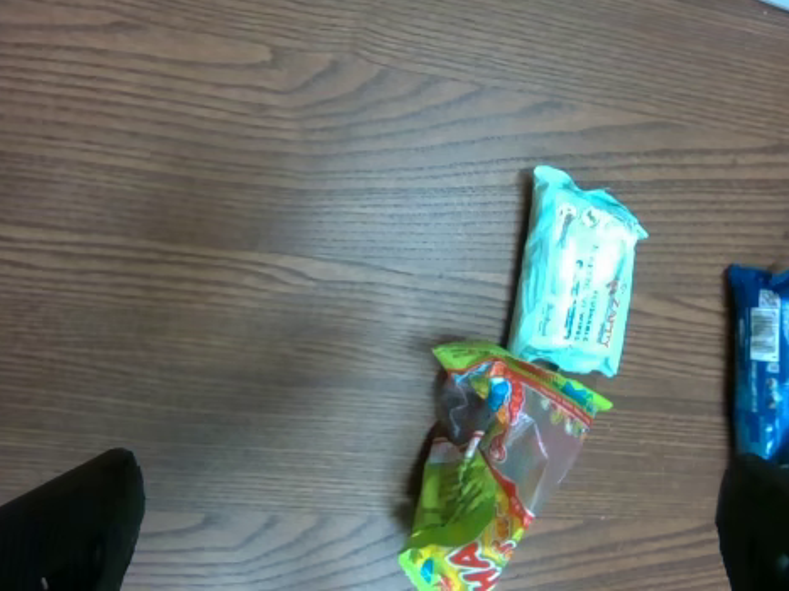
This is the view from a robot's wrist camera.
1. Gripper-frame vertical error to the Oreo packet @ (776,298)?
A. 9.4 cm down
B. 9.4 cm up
A. 9.4 cm down
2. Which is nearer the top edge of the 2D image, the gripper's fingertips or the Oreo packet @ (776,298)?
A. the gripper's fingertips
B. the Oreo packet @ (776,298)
B. the Oreo packet @ (776,298)
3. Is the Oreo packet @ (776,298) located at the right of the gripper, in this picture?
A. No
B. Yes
B. Yes
